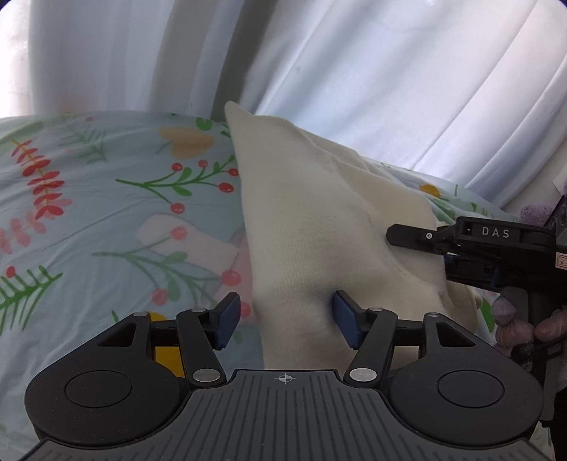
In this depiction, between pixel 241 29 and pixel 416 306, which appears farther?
pixel 241 29

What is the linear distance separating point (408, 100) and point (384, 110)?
0.04 meters

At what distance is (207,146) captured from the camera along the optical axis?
0.26m

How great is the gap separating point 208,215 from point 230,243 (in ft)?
0.11

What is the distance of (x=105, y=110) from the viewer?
10.08 inches

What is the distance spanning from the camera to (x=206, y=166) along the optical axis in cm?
24.3

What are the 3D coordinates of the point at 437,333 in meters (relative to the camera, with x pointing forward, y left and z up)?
(0.075, -0.052, -0.033)

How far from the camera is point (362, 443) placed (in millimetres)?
38

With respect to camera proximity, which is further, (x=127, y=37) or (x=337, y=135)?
(x=337, y=135)

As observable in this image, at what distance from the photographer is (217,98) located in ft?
0.99

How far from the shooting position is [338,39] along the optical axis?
259mm

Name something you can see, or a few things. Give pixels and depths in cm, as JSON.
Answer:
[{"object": "cream knit garment", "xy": [319, 227], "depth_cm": 15.8}, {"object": "floral bedsheet", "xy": [106, 213], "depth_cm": 17.5}]

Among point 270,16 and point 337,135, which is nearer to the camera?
point 270,16

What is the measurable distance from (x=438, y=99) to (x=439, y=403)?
18.15 inches

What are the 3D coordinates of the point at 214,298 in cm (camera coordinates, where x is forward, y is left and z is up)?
(17.0, 4.6, -4.2)

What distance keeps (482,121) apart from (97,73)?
0.63 m

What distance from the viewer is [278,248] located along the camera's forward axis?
5.99 inches

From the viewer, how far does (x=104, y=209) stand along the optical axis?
177 millimetres
